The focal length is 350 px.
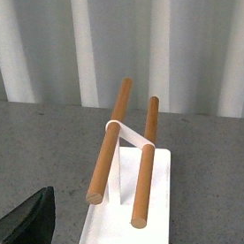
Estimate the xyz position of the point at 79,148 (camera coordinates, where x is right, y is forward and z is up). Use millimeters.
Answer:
(-70, 616, -45)

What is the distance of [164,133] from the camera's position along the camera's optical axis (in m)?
0.654

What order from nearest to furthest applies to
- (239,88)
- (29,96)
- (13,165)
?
(13,165) → (239,88) → (29,96)

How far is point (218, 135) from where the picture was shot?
0.644 meters

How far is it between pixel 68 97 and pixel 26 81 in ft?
0.298

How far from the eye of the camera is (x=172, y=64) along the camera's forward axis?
645 millimetres

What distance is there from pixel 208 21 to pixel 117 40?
6.70 inches

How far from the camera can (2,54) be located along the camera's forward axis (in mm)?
704

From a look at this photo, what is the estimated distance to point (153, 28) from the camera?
24.80 inches

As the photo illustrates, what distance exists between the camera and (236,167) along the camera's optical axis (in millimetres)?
558

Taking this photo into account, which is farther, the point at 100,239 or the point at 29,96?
the point at 29,96

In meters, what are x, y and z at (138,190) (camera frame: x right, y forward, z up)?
(0.017, 0.352, -0.068)

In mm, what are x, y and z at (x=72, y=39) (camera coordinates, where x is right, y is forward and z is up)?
(-90, 679, 155)

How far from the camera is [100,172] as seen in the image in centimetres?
33.0

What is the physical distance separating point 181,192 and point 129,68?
0.293 metres

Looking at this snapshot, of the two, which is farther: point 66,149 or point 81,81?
point 81,81

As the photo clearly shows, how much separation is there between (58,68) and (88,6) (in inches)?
6.65

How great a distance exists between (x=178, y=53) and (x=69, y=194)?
0.314 meters

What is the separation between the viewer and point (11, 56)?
0.701m

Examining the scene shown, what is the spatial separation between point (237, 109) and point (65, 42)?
14.19 inches

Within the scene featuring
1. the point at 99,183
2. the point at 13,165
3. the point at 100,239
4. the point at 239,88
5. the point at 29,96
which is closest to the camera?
the point at 99,183

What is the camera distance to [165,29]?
0.612 meters

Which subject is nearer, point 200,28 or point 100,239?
point 100,239
